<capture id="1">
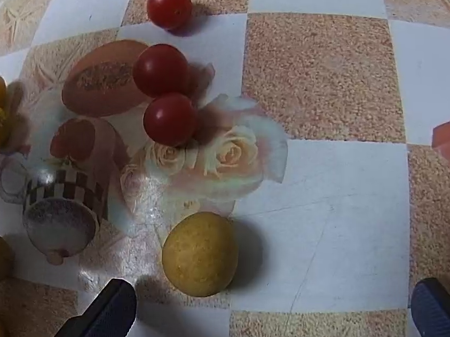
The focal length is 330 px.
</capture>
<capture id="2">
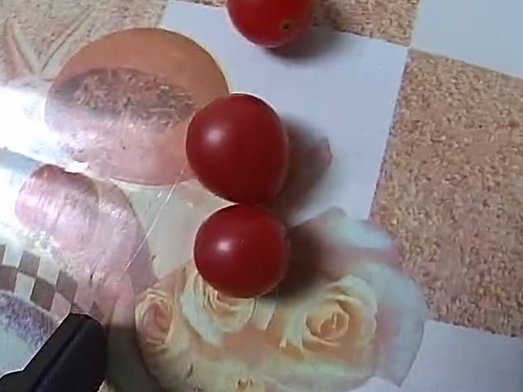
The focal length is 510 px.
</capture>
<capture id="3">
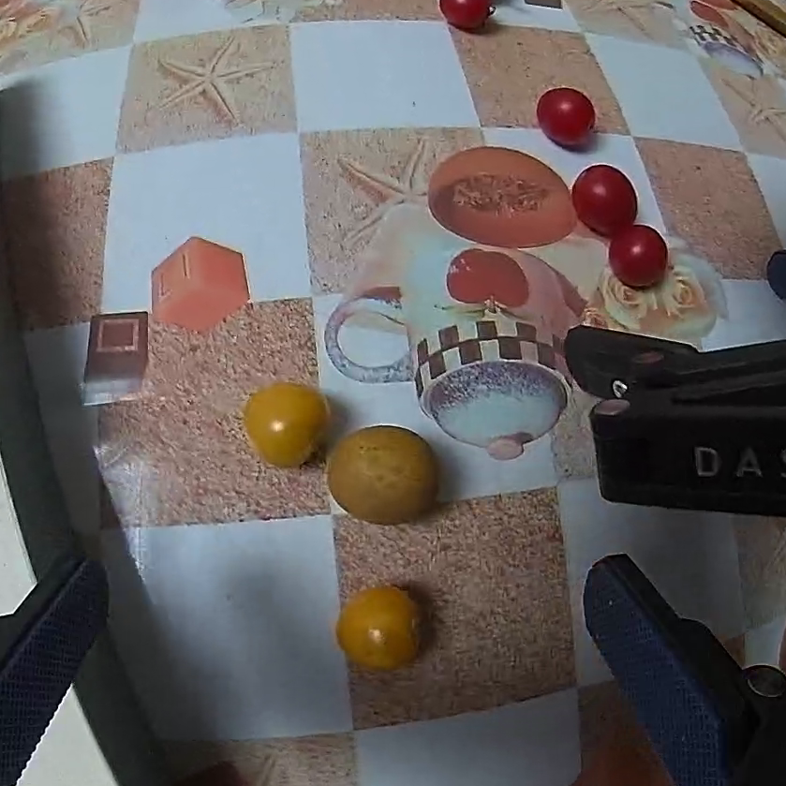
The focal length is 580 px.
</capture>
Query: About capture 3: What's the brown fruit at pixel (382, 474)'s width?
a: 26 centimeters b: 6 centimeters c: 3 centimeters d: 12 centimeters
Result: c
